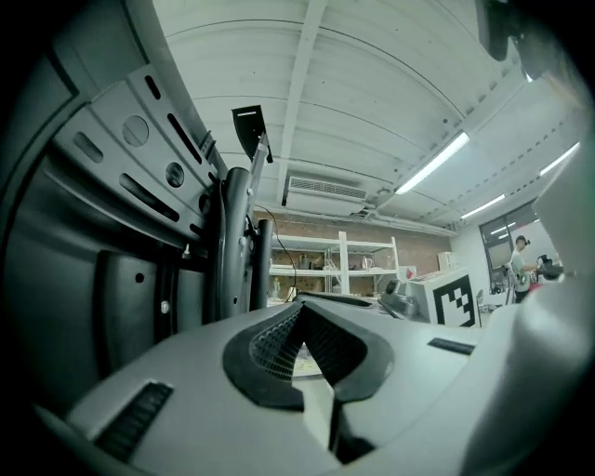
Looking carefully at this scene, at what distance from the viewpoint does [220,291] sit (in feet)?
0.540

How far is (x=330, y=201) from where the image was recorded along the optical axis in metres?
2.242

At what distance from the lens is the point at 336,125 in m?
1.333

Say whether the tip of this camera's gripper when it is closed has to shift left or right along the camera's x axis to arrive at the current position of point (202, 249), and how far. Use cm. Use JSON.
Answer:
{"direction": "left", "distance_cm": 16.1}

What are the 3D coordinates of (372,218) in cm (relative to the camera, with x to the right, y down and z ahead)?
(145.1, -34.8, 273.8)

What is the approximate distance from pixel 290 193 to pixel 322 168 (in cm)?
60.3

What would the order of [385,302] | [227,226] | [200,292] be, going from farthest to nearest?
[200,292] → [227,226] → [385,302]

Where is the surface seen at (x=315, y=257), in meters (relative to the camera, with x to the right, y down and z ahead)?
(0.234, 0.409, 2.438)

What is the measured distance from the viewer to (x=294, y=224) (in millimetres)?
2592

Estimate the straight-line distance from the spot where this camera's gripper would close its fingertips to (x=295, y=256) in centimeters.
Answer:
227.5

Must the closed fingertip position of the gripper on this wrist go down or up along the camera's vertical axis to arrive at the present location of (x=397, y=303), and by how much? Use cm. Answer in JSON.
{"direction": "down", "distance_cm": 2.0}

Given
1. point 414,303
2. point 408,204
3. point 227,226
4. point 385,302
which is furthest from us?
point 408,204

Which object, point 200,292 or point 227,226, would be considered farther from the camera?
point 200,292

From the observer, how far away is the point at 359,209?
245.0 centimetres

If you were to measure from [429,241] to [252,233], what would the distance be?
4935 millimetres

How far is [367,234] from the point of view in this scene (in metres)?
2.881

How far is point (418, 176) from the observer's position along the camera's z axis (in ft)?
4.666

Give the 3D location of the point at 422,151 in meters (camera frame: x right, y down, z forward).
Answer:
(1.690, -1.180, 1.445)

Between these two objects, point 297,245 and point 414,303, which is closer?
point 414,303

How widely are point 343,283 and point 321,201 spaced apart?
51.26 inches

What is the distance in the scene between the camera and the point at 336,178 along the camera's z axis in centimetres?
216.1

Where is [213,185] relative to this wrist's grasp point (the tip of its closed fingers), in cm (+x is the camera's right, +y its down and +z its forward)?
(-15.3, -13.4, 9.1)

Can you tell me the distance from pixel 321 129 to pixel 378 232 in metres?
2.490

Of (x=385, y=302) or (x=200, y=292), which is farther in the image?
(x=200, y=292)

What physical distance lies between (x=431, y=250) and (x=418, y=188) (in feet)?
7.589

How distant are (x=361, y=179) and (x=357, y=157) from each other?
509mm

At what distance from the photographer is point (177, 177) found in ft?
0.416
